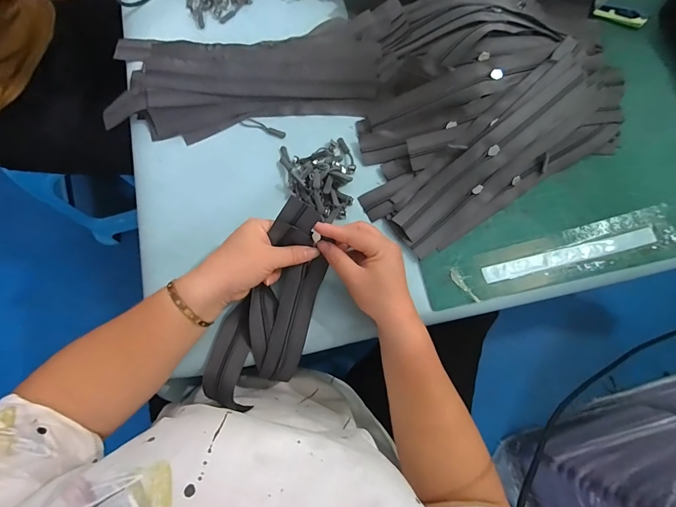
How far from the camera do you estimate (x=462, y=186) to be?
0.42 m

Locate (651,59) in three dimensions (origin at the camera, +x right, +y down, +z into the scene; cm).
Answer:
(43.6, -27.0, 49.0)

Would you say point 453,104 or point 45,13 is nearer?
point 453,104

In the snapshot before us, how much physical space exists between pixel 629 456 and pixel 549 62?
859 mm

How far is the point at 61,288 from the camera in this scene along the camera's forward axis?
57.87 inches

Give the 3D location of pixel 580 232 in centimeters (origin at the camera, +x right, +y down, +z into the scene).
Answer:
(29.4, -2.6, 42.6)

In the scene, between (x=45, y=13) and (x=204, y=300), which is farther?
(x=45, y=13)

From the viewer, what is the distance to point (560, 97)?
41.6 cm

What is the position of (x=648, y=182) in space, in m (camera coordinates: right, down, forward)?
(0.398, -0.091, 0.451)

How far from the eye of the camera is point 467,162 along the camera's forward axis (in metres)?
0.42

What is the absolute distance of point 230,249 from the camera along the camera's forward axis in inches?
14.05

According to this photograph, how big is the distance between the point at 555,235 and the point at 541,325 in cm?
90.0

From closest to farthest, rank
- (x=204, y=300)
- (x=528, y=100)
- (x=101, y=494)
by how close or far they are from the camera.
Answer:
1. (x=101, y=494)
2. (x=204, y=300)
3. (x=528, y=100)

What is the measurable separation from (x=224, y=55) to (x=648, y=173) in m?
0.57

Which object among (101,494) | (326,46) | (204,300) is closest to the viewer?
(101,494)

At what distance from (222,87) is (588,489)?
3.429ft

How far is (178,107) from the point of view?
18.11 inches

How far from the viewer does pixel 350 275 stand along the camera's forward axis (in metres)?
0.36

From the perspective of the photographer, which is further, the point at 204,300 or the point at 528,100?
the point at 528,100

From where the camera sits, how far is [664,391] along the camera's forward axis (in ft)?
3.18

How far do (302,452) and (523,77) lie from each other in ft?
1.51

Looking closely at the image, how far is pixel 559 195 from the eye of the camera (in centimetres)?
44.2

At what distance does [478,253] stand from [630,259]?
0.18m
